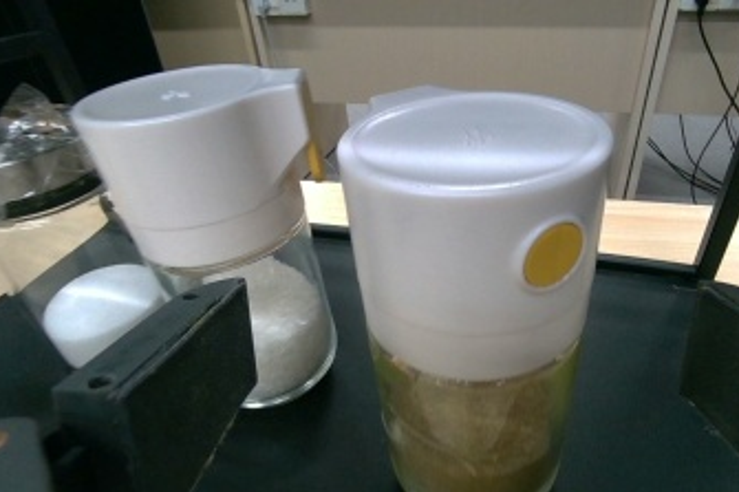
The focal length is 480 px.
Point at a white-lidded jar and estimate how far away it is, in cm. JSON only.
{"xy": [473, 166], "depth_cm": 9.2}
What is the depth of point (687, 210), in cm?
35.2
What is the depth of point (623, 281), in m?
0.265
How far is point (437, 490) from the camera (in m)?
0.145
